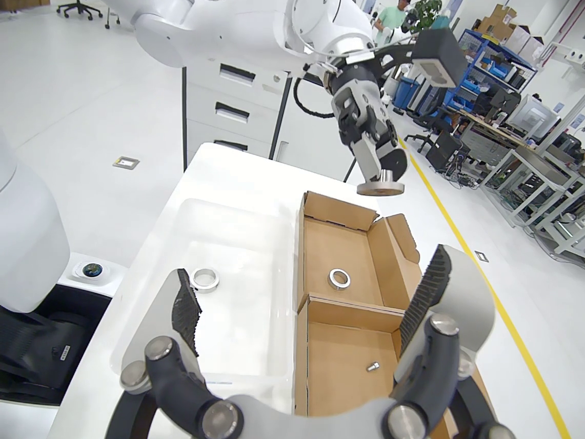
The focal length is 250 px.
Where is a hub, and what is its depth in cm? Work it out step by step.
Pixel: (381, 187)
Edge pixels: (363, 183), (401, 183)
Size in pixels = 401 - 363 = 38 px
Physical size ~ 4.4 cm
Depth = focal length * physical size / size in pixels = 250 * 4.4 / 38 = 28.9 cm
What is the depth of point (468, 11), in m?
3.880
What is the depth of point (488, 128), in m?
3.321
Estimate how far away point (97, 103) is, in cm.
203.6
